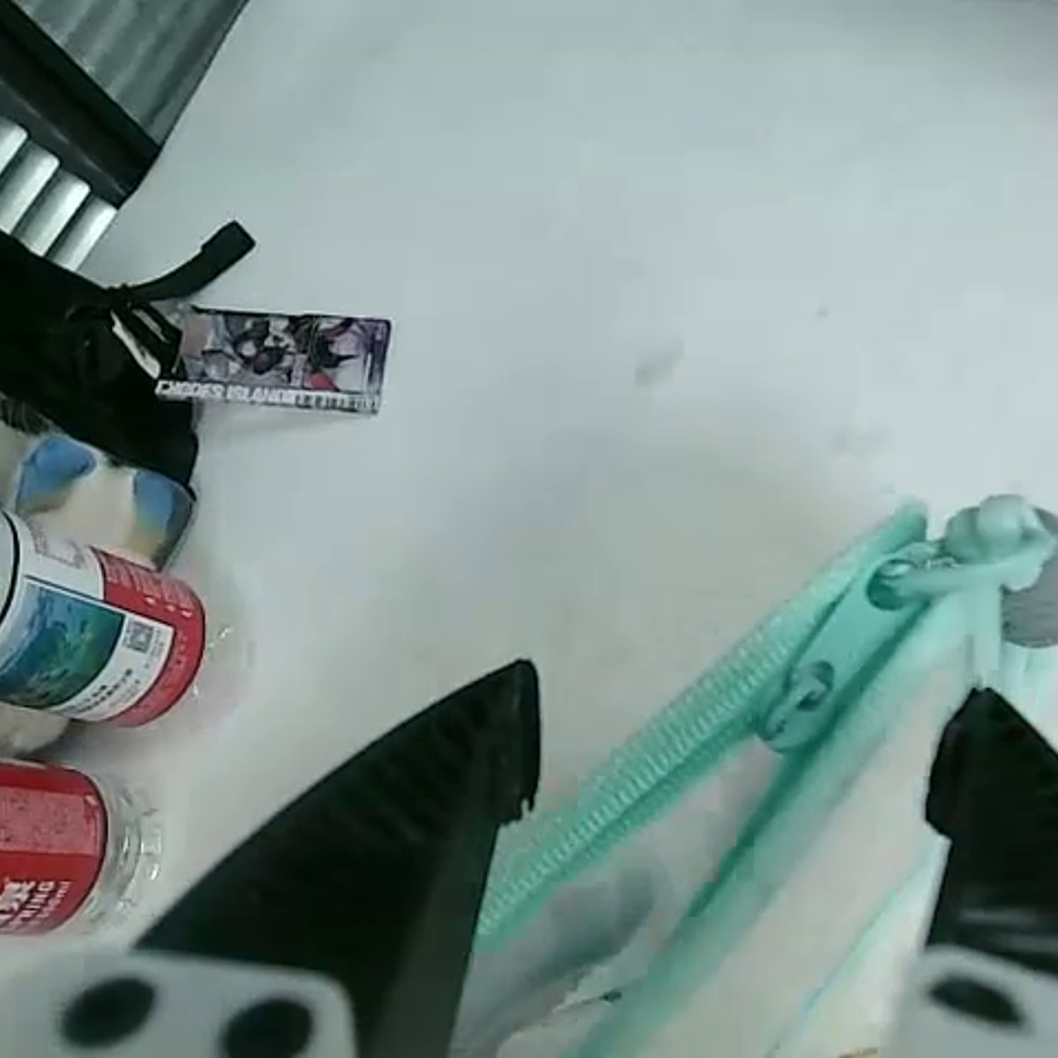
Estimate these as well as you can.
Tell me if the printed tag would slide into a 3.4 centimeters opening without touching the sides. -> no
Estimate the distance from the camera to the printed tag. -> ~48.6 centimeters
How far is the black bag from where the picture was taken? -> ~43.6 centimeters
